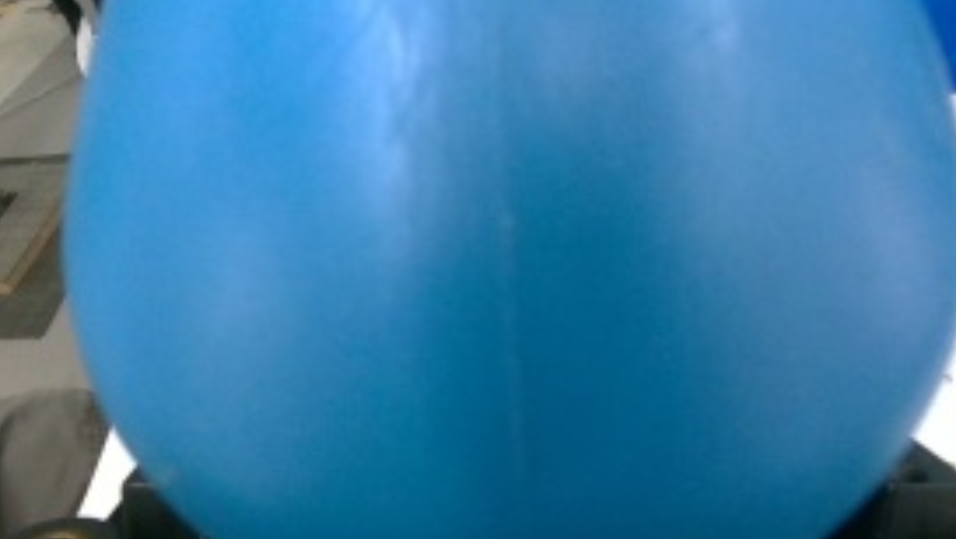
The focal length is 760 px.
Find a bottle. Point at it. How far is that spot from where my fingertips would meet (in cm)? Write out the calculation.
Where the fingertips would meet: pixel (496, 404), depth ≈ 11.2 cm
Bottle: pixel (516, 211), depth ≈ 4.1 cm
Forward = object depth − fingertip depth = 4.1 − 11.2 = -7.1 cm
Right of the fingertips ≈ -0.5 cm
Down from the fingertips ≈ -1.4 cm
Total distance = √(forward² + right² + down²) = √((-7.1)² + (-0.5)² + (-1.4)²) = 7.3 cm
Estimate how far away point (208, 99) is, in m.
0.04
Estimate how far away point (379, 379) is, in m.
0.04
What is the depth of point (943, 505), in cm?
6.9
